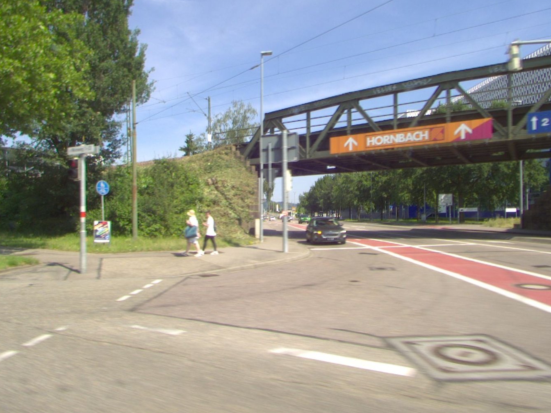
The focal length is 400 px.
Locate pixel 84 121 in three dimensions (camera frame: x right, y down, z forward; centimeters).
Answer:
(-1058, -455, 2192)

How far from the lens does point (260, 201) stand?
2803cm

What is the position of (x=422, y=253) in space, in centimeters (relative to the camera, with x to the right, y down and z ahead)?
(564, 173, 1580)

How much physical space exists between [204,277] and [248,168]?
760 inches

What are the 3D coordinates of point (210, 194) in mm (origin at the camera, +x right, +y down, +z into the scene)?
(-4083, -711, 25142)

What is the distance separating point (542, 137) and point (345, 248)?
37.4 ft

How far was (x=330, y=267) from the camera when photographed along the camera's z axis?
11.9 m

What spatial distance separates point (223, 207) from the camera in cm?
2446

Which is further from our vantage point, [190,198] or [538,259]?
[190,198]

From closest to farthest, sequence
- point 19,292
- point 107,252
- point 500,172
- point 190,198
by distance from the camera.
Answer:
point 19,292, point 107,252, point 190,198, point 500,172

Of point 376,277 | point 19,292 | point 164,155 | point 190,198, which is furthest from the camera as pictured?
point 164,155

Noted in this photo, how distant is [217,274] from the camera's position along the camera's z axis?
1074cm

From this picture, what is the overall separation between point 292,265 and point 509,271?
5730 millimetres

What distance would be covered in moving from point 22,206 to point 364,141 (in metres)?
25.6

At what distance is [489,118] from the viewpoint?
70.7ft

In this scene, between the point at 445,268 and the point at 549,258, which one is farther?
the point at 549,258

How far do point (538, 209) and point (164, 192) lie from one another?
28.1 m

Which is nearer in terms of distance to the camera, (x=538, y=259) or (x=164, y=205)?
(x=538, y=259)

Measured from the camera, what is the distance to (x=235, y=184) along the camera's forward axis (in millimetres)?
25975

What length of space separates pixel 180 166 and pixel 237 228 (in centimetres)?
602

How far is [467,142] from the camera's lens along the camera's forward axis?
2235 centimetres

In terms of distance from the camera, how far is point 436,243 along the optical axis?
66.4ft

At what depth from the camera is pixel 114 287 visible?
28.4 feet
